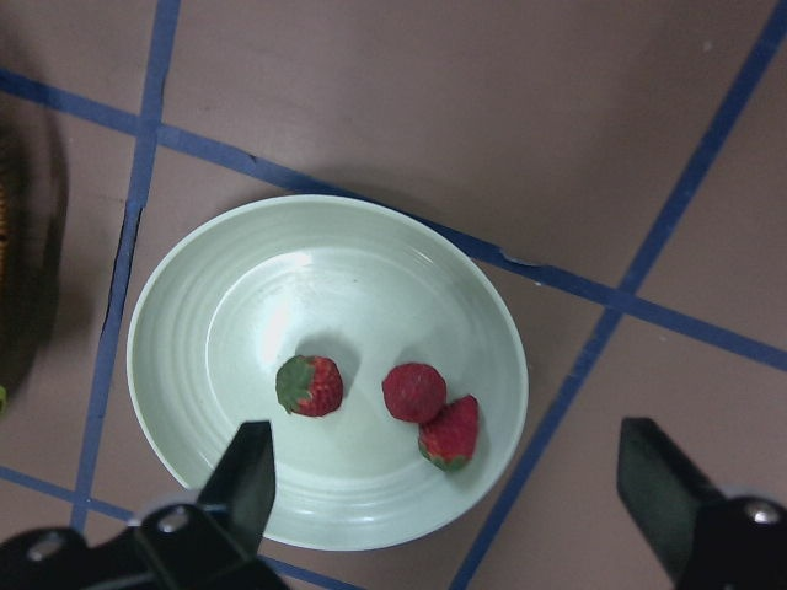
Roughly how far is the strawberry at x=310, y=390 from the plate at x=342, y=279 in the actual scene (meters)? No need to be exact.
0.05 m
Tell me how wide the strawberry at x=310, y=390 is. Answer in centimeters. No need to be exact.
3 cm
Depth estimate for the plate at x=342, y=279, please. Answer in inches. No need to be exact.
11 in
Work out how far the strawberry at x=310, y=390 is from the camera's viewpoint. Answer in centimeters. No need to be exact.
27 cm
